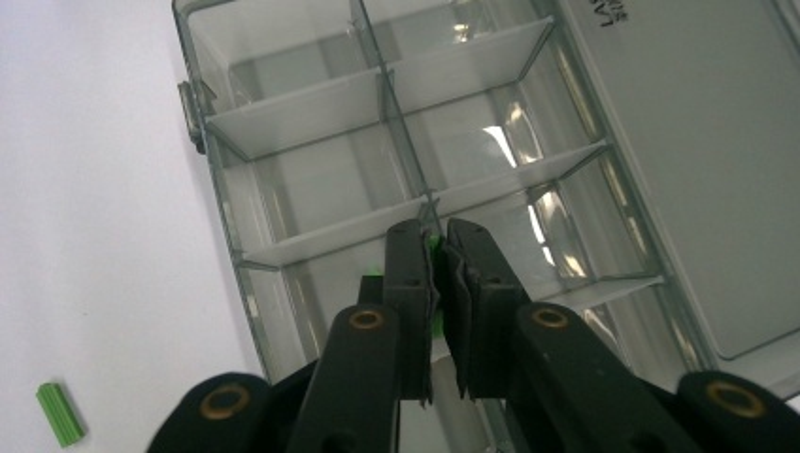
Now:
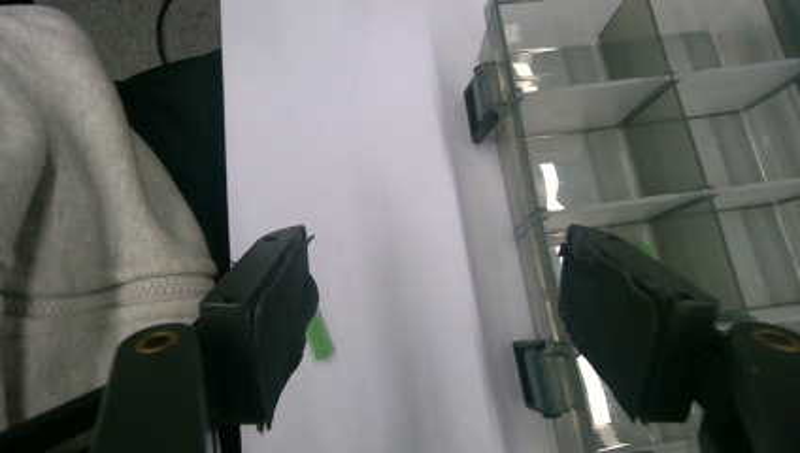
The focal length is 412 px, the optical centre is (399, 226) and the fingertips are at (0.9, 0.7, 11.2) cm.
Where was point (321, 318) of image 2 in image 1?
[64, 393]
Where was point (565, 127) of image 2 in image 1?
[309, 136]
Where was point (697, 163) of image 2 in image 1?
[415, 165]
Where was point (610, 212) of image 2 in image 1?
[336, 234]
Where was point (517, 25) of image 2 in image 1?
[229, 30]
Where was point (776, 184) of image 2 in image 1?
[503, 174]
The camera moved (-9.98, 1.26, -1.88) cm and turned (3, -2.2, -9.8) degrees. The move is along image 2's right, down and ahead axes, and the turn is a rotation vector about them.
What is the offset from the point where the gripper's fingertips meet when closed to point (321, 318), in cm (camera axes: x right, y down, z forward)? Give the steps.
Same point in image 1: (64, 393)
Lens distortion: small
With the camera's turn undone = (64, 393) rotated by (-3, 2.2, 9.8) degrees = (59, 355)
Parallax in x = 59 - 321 = -262 px
Pixels from centre = 59 - 399 = -340 px
Depth = (focal length × move right - pixels from centre × move ahead) / parallax = (412 × (-9.98) - (-340) × (-1.88)) / (-262) = (-4111.76 - 639.2) / (-262) = -4750.96 / (-262) = 18.1 cm
Right of the camera = (x - centre x) × depth / focal length = (321 - 399) × 18.1 / 412 = -3.4 cm
Down from the camera = (y - centre y) × depth / focal length = (318 - 226) × 18.1 / 412 = 4.0 cm
Offset = (right, down, depth) - fingertips = (-3.4, 4.0, 18.1) - (0.9, 0.7, 11.2) = (-4.3, 3.3, 6.9) cm
Between the fingers? no
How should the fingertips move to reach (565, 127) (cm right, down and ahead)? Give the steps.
Same point in image 1: (309, 136)
Lens distortion: small
With the camera's turn undone = (309, 136) rotated by (-3, 2.2, 9.8) degrees = (341, 146)
Parallax in x = 341 - 565 = -224 px
Pixels from centre = 341 - 399 = -58 px
Depth = (focal length × move right - pixels from centre × move ahead) / parallax = (412 × (-9.98) - (-58) × (-1.88)) / (-224) = (-4111.76 - 109.04) / (-224) = -4220.8 / (-224) = 18.8 cm
Right of the camera = (x - centre x) × depth / focal length = (565 - 399) × 18.8 / 412 = 7.6 cm
Down from the camera = (y - centre y) × depth / focal length = (127 - 226) × 18.8 / 412 = -4.5 cm
Offset = (right, down, depth) - fingertips = (7.6, -4.5, 18.8) - (0.9, 0.7, 11.2) = (6.7, -5.2, 7.6) cm
Between the fingers? no
